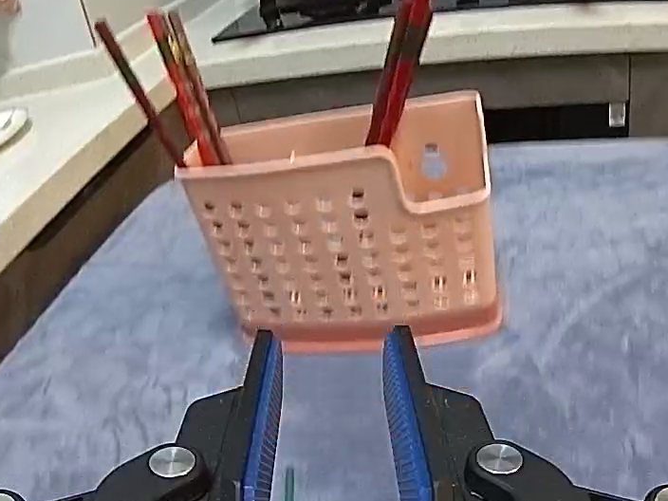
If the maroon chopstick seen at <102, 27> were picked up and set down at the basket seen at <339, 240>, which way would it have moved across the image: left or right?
right
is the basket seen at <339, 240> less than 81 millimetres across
no
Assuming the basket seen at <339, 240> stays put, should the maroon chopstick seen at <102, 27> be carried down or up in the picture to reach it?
down
